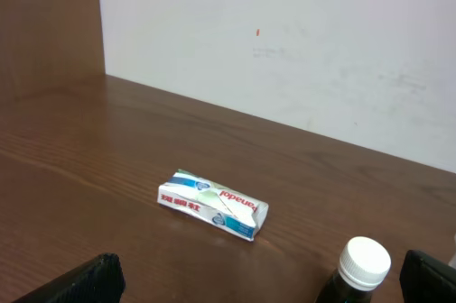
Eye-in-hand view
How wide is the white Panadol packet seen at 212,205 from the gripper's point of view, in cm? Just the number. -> 4.6
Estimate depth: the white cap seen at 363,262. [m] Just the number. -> 0.182
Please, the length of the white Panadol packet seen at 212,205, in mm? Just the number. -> 125
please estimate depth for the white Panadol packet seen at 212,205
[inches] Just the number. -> 12.7
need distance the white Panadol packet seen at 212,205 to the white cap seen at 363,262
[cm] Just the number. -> 18.3
